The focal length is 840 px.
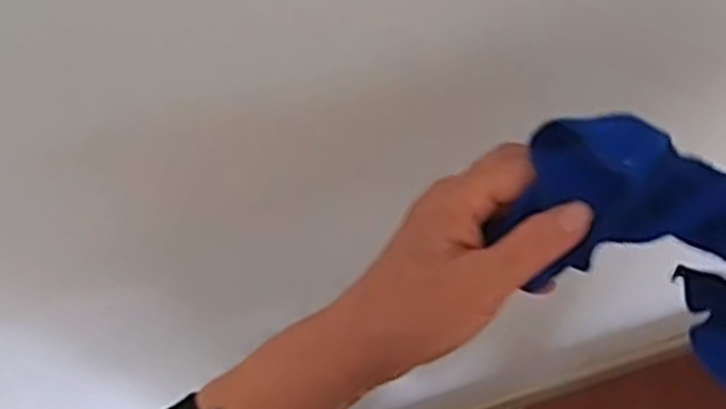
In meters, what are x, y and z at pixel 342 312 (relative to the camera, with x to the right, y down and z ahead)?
(-0.009, 0.047, 0.365)

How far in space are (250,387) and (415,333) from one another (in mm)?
75

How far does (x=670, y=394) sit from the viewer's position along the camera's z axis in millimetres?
1229

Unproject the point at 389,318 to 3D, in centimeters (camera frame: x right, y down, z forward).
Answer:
(1.2, 4.9, 35.8)

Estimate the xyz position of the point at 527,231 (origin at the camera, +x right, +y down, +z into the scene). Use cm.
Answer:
(7.1, 1.2, 35.8)

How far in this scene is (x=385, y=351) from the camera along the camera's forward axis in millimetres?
358

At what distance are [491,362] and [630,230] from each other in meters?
0.682

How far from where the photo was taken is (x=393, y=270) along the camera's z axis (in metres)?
0.365

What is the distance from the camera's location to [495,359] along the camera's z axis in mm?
1012

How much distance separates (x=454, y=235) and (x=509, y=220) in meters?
0.025

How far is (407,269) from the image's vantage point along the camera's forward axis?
1.186 ft

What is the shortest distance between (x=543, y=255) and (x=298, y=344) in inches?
4.41

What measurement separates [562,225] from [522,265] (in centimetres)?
2.4

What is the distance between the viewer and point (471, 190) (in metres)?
0.368

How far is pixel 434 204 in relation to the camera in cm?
37.0

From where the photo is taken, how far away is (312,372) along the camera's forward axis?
14.13 inches

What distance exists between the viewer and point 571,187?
359 mm

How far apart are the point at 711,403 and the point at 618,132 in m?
0.974
